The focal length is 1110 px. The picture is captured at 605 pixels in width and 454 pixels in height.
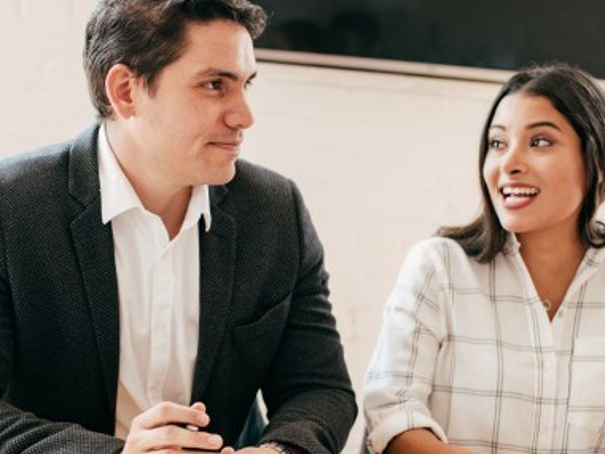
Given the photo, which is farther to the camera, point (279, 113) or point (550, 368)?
point (279, 113)

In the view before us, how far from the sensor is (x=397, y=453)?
1760mm

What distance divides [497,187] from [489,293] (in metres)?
0.20

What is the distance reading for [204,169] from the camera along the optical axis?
1910 mm

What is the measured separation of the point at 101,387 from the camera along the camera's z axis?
70.5 inches

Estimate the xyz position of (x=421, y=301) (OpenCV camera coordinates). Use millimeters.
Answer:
(211, 135, 2015)

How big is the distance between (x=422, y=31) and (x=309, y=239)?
1.16 metres

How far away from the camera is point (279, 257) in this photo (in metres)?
1.95

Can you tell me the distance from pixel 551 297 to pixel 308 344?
49 centimetres

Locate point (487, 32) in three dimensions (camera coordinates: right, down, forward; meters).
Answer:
(0.49, -0.51, 3.03)

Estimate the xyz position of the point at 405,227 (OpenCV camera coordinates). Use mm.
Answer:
(278, 1, 3081)

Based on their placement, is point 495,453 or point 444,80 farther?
point 444,80

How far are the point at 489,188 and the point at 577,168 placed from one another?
0.16 meters

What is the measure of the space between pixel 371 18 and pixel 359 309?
0.78 meters

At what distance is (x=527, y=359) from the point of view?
6.64ft

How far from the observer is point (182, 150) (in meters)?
1.91

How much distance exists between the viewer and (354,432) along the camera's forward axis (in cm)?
322

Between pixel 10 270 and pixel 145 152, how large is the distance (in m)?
0.34

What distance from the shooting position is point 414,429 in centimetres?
178

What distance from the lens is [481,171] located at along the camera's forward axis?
7.02 feet
